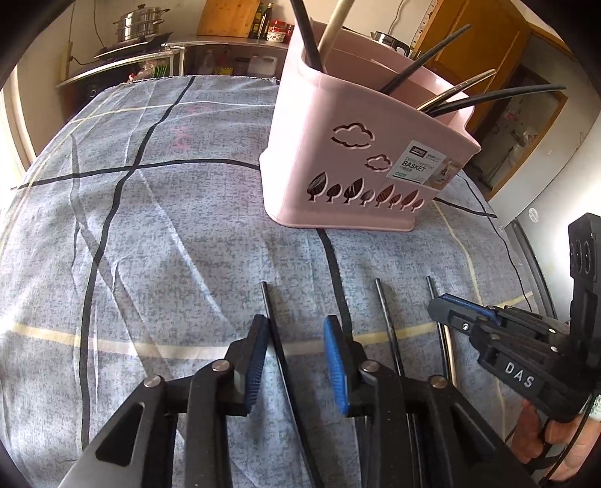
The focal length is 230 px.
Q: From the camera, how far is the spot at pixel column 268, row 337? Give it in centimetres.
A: That's 11.8 cm.
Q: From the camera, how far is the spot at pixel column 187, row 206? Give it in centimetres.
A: That's 15.0 cm.
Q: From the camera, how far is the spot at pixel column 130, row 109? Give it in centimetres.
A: That's 20.8 cm.
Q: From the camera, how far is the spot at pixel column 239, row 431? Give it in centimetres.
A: That's 9.2 cm.
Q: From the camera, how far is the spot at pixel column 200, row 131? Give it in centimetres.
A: That's 19.8 cm.
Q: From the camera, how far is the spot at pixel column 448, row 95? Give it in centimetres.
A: That's 8.5 cm.
